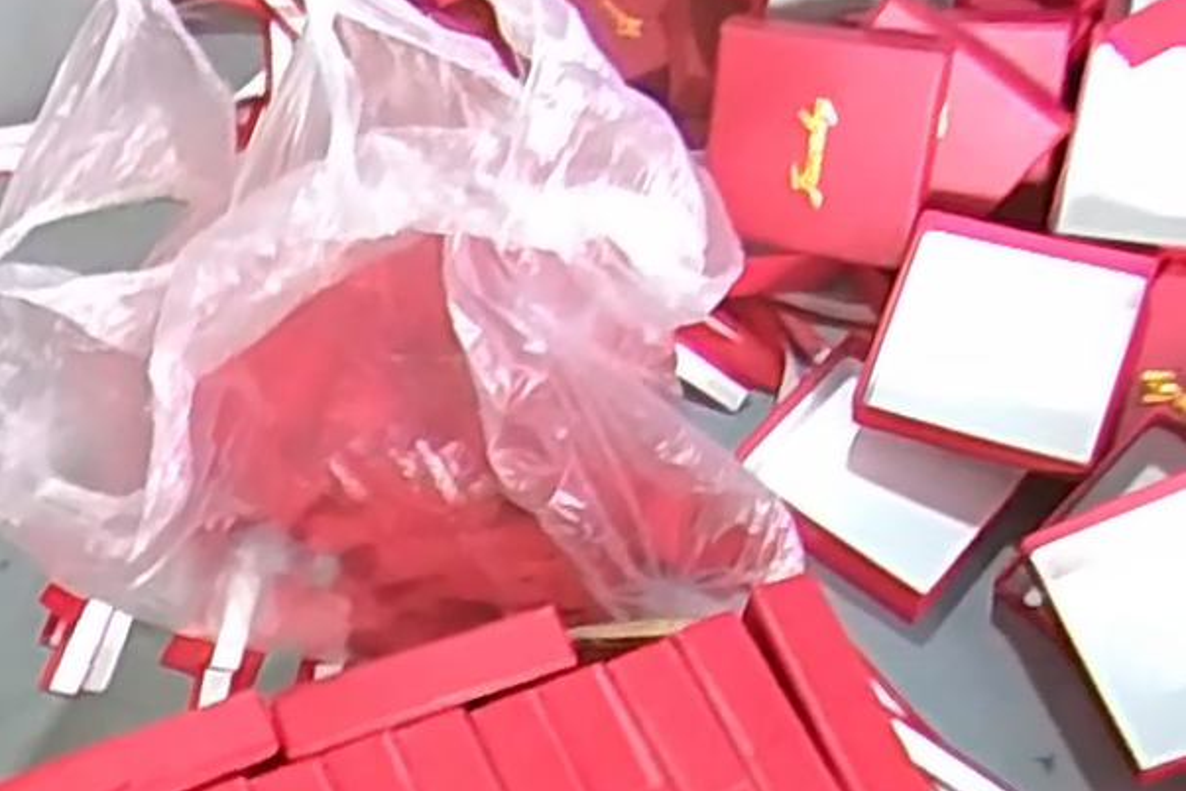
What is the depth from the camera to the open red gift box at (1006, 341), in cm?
58.9
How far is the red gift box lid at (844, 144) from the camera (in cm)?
60.9
